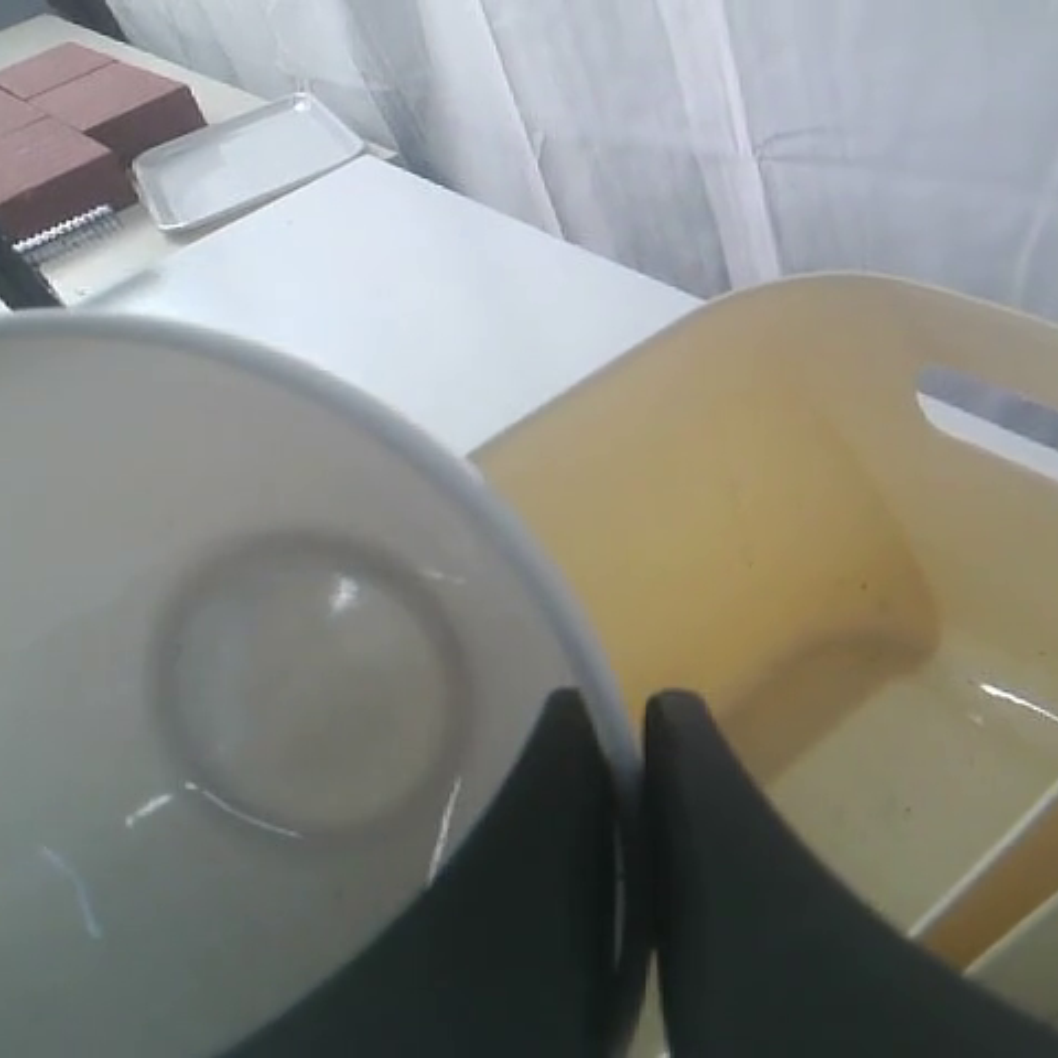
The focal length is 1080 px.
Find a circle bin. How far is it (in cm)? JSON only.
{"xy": [898, 574], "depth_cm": 37.4}
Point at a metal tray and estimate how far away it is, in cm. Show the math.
Location: (247, 162)
Edges: (143, 207), (338, 120)
Size in pixels = √((338 − 143)² + (207 − 120)²) = 214 px
Real size ≈ 18.4 cm
Distance = focal length × real size / size in pixels = 1080 × 18.4 / 214 = 92.9 cm
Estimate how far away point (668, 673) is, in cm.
36.4
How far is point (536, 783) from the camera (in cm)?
9.4
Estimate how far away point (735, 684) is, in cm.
37.9
